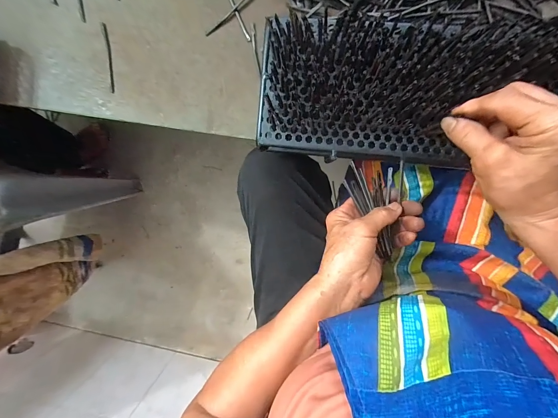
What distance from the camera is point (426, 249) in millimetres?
360

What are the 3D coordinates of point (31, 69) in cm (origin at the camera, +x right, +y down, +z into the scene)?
(-36.4, -20.6, 39.4)

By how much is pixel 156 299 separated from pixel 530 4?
50.09 inches

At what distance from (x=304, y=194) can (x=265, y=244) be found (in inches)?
3.62

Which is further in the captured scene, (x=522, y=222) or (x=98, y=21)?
(x=98, y=21)

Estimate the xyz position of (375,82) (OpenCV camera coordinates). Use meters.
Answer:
(0.106, -0.138, 0.294)

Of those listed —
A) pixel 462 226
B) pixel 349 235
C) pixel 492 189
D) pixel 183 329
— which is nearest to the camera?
pixel 492 189

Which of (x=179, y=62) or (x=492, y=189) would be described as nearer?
(x=492, y=189)

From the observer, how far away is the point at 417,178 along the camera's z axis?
1.311ft

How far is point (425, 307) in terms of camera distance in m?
0.225

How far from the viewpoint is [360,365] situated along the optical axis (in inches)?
7.96

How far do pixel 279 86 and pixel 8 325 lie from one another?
74.4cm

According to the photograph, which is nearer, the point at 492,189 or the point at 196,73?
the point at 492,189

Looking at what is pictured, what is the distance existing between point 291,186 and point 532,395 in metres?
0.303

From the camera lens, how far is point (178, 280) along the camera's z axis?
106.7cm

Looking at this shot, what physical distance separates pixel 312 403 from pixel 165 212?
91.4 centimetres

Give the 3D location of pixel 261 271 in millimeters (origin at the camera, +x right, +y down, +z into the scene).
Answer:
(-27, 94, 403)

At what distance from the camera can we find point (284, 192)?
0.384 m

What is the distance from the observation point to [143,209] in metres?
0.985

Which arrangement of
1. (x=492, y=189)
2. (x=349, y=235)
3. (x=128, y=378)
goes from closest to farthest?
1. (x=492, y=189)
2. (x=349, y=235)
3. (x=128, y=378)

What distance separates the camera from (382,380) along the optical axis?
0.625 ft

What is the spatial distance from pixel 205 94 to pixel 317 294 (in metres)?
0.320

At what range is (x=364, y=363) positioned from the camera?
0.203 m
